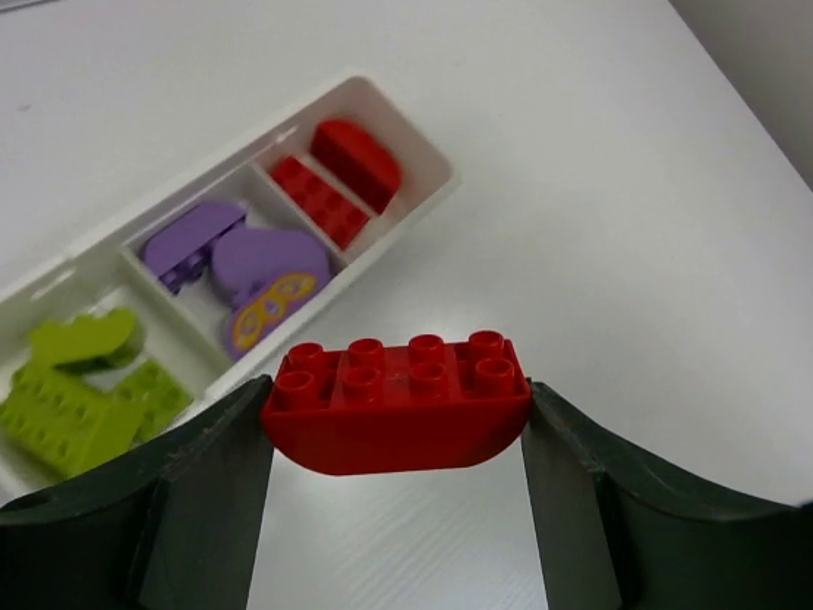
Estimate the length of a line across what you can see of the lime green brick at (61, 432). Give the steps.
True size ~ 3.6 cm
Edge pixels: (48, 465), (82, 382)
Apparent size = sqrt((82 - 48)**2 + (465 - 382)**2) = 90 px
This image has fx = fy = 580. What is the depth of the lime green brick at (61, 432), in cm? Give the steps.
Distance from the camera = focal length * true size / apparent size = 580 * 3.6 / 90 = 23.2 cm
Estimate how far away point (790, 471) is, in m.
0.451
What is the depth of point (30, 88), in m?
0.335
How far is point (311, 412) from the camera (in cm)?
13.0
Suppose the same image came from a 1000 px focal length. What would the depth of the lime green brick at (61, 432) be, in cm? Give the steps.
Distance from the camera = focal length * true size / apparent size = 1000 * 3.6 / 90 = 40.0 cm
